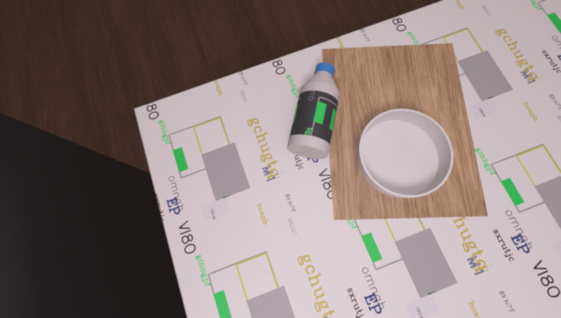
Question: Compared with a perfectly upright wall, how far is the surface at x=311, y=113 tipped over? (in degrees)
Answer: 79

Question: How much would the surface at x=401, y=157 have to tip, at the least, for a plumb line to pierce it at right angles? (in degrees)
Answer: 0

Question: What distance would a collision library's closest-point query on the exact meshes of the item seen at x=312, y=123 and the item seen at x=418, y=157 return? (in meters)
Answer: 0.040

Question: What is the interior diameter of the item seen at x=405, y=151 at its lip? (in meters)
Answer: 0.124

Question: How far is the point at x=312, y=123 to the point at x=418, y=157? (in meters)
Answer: 0.175

